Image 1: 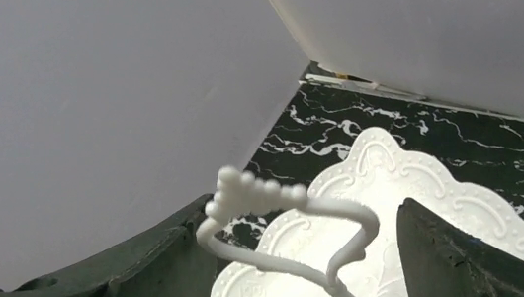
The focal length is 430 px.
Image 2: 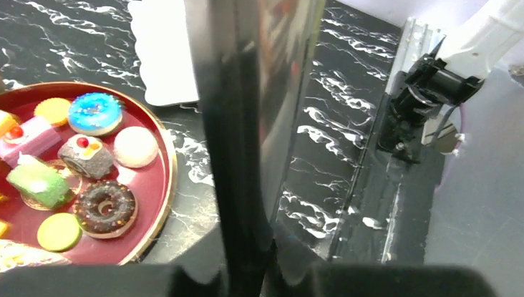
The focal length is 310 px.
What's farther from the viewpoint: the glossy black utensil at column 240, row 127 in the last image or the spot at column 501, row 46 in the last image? The spot at column 501, row 46 in the last image
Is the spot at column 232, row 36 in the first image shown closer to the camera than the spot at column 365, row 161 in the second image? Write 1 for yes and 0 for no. 0
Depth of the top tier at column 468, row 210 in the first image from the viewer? 17.1 cm
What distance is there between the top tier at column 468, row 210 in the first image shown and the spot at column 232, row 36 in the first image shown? 48.5 cm
